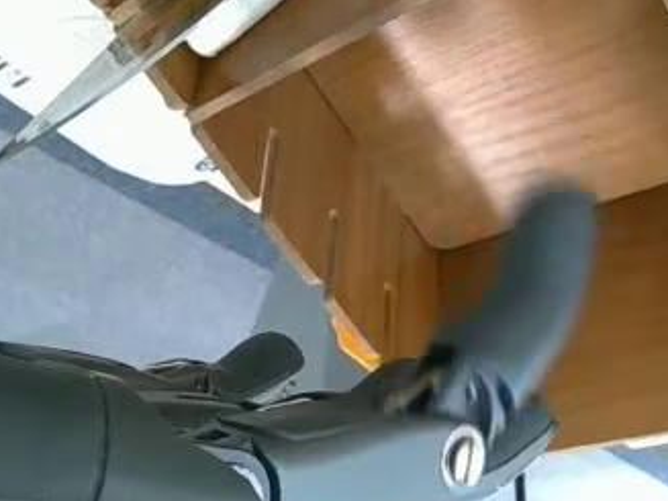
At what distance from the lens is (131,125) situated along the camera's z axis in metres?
0.283

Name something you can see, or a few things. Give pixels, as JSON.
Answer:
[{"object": "thin key card", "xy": [156, 27]}]

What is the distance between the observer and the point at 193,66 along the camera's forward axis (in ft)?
0.605

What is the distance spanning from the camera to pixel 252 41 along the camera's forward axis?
0.176 metres

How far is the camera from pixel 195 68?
18.5 cm

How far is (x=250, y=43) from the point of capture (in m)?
0.176
